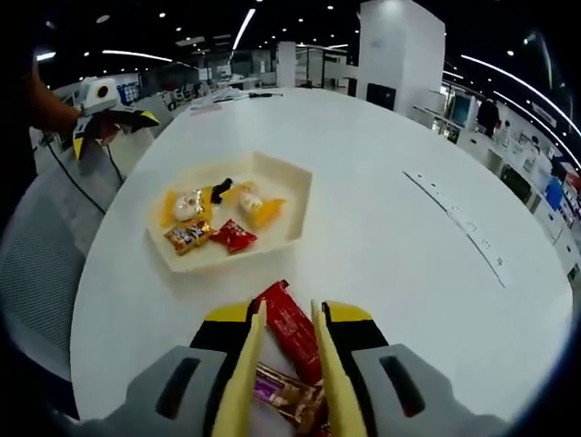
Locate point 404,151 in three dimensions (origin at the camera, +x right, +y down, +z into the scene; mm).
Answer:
(298, -174, 427)

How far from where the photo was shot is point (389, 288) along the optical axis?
0.538ft

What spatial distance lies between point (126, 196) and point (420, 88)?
3291mm

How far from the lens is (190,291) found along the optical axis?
0.521ft

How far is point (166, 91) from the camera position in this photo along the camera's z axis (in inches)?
179.42

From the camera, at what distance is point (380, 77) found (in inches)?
82.30

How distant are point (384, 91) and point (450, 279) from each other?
2778 mm

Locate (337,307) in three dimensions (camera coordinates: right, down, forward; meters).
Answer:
(0.025, 0.046, 0.092)

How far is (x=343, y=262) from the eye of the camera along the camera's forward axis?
0.188 metres

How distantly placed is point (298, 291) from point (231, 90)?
1429 millimetres

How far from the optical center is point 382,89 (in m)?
1.997

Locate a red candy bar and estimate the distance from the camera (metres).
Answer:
(294, 327), 0.129 metres

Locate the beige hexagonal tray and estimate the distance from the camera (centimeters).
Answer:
(294, 192), 25.5 centimeters

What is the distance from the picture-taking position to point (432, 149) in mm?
486

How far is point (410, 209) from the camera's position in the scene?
0.834ft

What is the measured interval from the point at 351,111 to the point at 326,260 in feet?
2.649

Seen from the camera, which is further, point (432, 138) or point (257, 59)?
point (257, 59)

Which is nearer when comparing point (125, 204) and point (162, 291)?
point (162, 291)
